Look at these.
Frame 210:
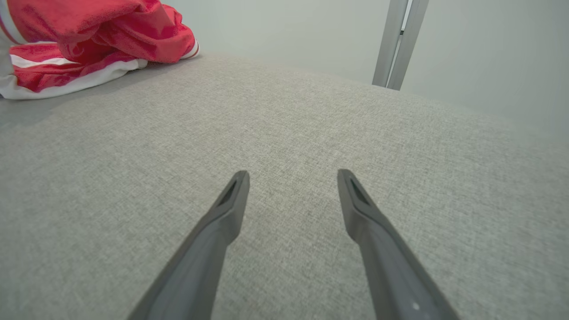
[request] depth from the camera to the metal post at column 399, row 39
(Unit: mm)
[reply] 509 mm
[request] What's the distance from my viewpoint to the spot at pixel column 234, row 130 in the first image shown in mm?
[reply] 186 mm
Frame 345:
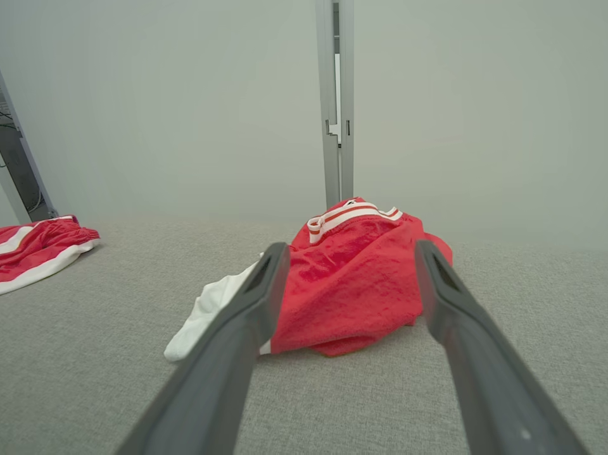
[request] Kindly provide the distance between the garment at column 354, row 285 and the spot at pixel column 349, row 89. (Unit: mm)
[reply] 594 mm
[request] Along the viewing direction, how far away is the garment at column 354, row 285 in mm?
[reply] 261 mm
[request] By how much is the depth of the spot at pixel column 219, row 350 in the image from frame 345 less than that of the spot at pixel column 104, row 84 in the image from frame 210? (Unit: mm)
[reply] 219 mm
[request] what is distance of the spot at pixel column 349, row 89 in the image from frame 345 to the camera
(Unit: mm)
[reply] 721 mm
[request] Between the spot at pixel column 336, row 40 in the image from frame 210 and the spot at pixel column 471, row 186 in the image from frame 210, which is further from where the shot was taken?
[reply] the spot at pixel column 336, row 40 in the image from frame 210
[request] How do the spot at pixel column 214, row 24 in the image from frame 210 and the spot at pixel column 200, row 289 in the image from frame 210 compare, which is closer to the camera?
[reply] the spot at pixel column 200, row 289 in the image from frame 210
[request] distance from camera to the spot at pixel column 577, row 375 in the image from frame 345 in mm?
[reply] 224 mm
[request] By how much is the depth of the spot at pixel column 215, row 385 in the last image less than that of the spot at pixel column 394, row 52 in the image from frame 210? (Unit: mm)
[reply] 464 mm
